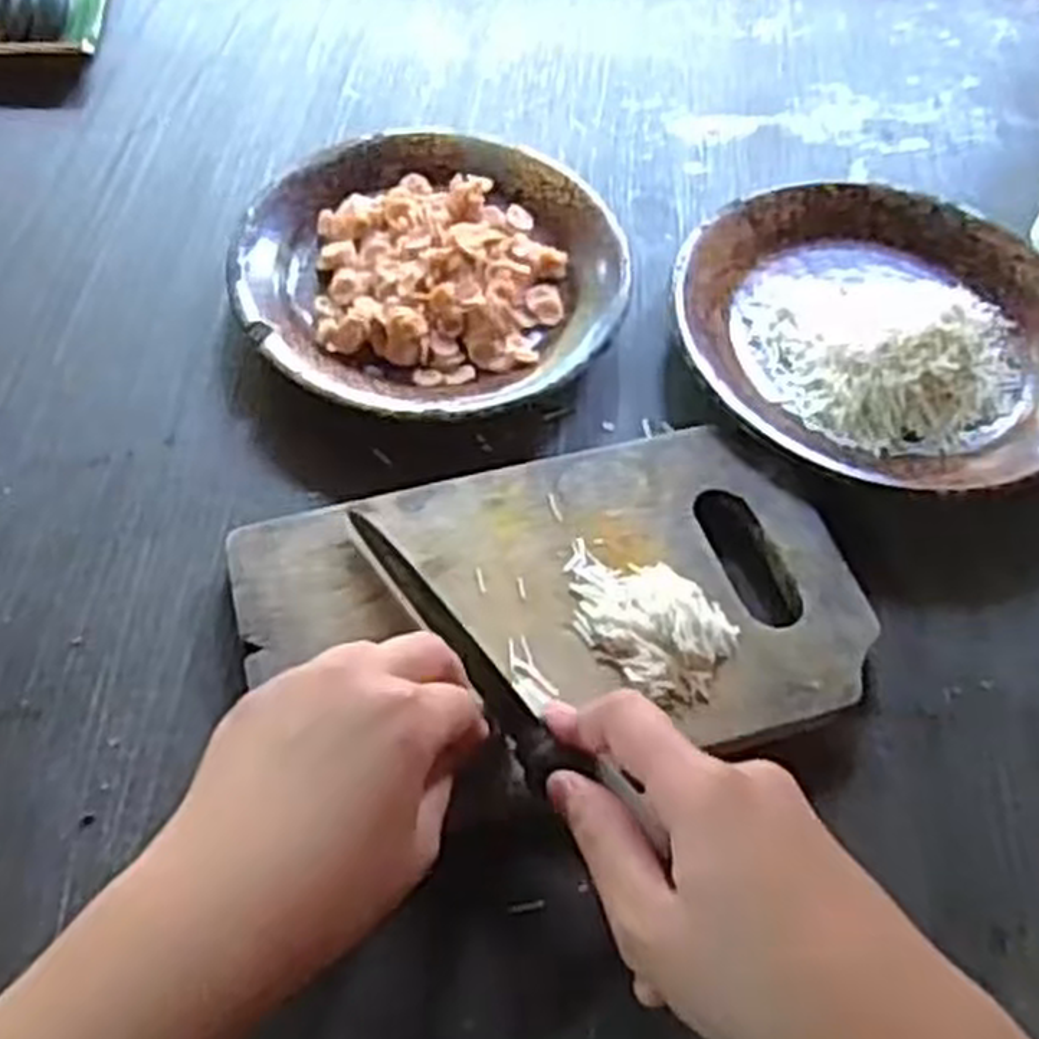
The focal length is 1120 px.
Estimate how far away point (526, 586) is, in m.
0.425
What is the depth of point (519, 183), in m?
0.530
